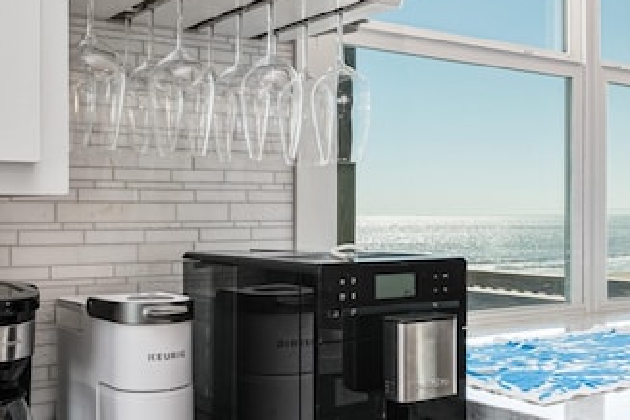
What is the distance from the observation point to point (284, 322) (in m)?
1.26

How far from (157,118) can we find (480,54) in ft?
4.16

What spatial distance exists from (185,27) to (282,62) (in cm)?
25

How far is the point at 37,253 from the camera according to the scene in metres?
1.51

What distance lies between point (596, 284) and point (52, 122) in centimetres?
205

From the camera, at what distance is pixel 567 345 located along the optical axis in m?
2.10

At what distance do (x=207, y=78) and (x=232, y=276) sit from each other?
342 mm

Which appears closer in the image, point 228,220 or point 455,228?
point 228,220

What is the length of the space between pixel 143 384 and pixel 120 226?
0.45 metres

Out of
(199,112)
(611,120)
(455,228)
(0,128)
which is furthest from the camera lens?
(611,120)

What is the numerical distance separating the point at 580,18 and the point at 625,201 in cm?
63

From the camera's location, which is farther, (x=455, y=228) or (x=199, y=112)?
(x=455, y=228)

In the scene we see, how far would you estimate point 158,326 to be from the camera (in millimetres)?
1251

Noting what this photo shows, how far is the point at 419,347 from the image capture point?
4.13 ft

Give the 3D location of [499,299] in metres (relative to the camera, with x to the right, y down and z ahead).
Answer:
(0.54, 0.26, 2.55)

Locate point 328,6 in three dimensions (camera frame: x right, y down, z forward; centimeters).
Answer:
(2, -35, 156)

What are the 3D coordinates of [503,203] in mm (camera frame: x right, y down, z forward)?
(552, -18, 2585)

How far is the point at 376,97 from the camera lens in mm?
2287

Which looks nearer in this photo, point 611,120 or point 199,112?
point 199,112

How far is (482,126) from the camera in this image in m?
2.55

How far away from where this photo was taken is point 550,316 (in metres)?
2.64

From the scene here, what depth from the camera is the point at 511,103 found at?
8.60ft

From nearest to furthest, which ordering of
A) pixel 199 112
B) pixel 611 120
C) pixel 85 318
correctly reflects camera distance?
pixel 85 318 → pixel 199 112 → pixel 611 120
